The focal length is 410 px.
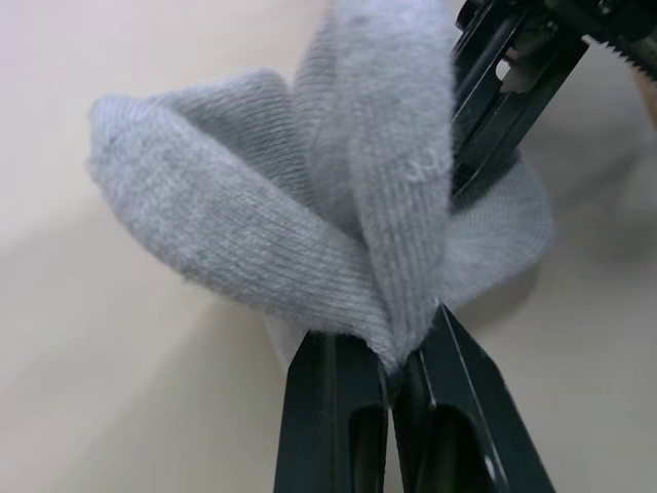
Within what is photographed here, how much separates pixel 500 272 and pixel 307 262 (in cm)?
7.5

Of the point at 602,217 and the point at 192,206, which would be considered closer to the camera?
the point at 192,206

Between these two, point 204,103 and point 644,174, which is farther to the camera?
point 644,174

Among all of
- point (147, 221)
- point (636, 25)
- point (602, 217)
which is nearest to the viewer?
point (147, 221)

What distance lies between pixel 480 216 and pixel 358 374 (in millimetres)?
80

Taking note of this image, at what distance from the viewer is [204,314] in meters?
0.115

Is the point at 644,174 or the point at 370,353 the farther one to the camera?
the point at 644,174

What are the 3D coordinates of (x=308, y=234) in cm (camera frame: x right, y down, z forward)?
(-0.3, -0.2, 6.2)

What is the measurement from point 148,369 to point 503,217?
111 mm

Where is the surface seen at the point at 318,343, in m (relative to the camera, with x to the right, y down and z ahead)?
(-0.001, 0.015, 0.062)

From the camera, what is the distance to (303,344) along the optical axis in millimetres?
62

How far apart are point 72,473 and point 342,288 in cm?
9.0

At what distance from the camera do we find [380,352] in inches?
2.47

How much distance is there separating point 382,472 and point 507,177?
0.321ft

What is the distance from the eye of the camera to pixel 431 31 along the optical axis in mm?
56

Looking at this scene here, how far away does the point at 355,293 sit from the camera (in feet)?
0.206

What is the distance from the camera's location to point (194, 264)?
0.056 m

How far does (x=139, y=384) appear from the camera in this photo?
0.353ft

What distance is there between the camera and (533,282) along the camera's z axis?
0.121 m

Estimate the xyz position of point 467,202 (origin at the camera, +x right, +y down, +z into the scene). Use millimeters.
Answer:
(43, -13, 124)

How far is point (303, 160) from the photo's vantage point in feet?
0.270

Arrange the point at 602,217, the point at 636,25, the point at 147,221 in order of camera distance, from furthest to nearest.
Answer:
1. the point at 602,217
2. the point at 636,25
3. the point at 147,221

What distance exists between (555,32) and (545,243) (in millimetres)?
59
